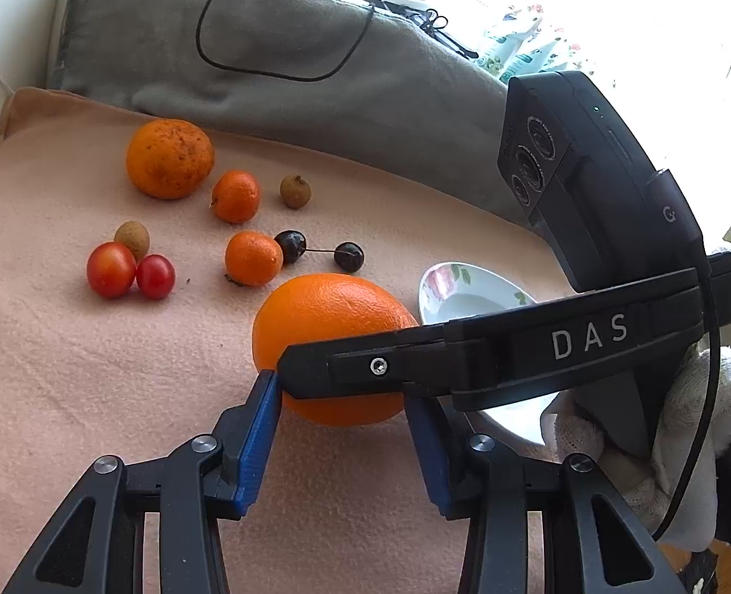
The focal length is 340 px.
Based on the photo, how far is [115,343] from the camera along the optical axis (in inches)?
5.52

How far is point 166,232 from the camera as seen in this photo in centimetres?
20.9

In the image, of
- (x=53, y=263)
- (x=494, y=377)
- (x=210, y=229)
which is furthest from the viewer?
(x=210, y=229)

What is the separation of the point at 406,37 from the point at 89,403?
0.404m

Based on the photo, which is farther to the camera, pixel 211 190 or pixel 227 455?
pixel 211 190

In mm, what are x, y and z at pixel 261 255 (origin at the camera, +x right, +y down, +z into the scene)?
(-62, -25, 197)

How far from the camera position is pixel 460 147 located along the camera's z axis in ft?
1.267

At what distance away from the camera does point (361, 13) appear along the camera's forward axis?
262 millimetres

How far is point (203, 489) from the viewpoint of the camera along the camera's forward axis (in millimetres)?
64

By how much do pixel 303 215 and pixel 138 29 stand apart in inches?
11.01

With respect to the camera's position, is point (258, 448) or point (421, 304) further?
point (421, 304)

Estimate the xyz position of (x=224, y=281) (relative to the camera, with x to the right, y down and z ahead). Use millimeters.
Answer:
(-90, -10, 206)

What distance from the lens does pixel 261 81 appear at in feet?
0.938

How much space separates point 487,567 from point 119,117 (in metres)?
0.424

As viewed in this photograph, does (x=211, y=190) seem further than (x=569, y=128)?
Yes

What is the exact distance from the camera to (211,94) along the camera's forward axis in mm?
283

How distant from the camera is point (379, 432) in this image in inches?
6.97

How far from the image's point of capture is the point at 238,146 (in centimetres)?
32.1

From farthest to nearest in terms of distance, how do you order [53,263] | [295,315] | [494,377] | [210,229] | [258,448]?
[210,229] > [53,263] > [295,315] > [258,448] > [494,377]

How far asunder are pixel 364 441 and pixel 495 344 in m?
0.129

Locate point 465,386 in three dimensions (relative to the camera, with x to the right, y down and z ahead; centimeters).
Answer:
(2.0, 1.8, 6.4)

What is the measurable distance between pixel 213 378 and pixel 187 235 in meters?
0.115

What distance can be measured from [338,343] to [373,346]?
0.011 meters
